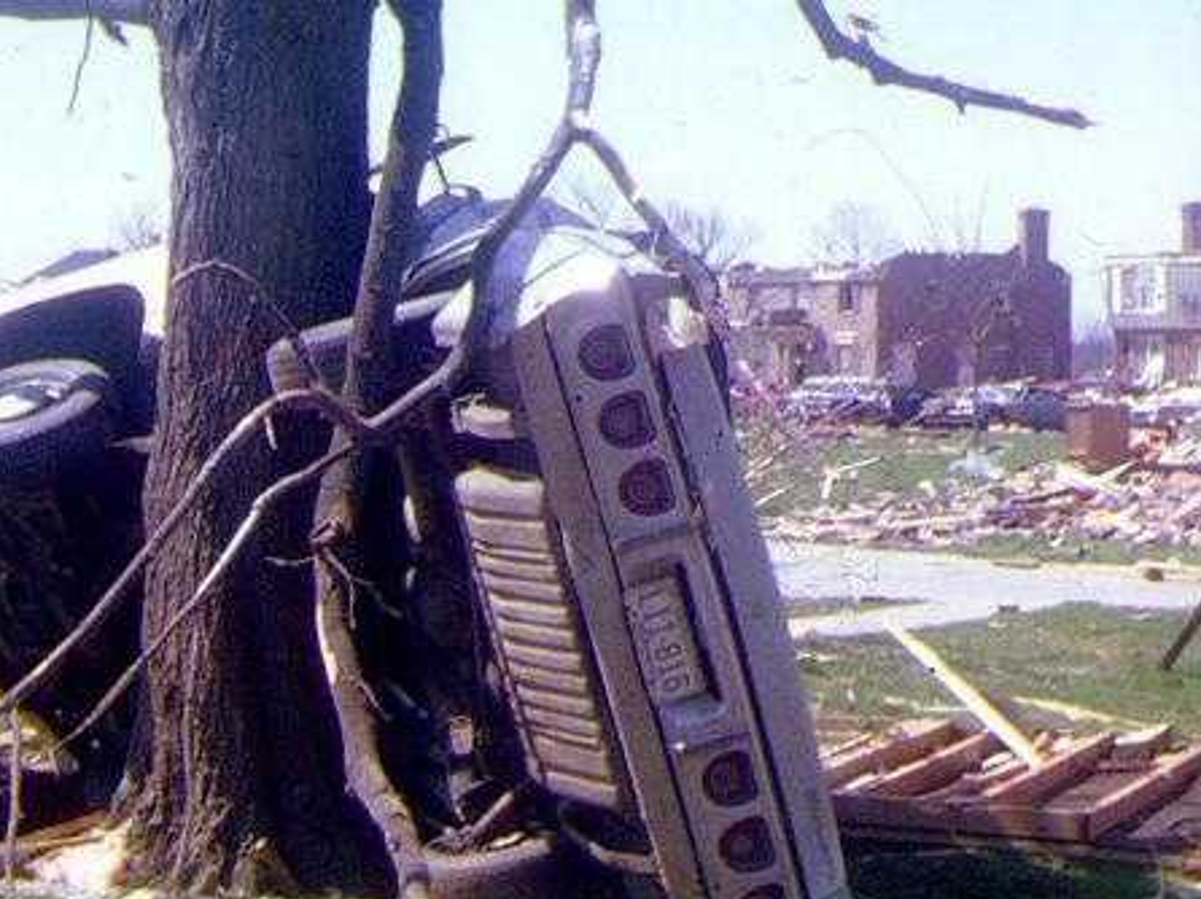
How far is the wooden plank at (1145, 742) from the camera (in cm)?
840.2
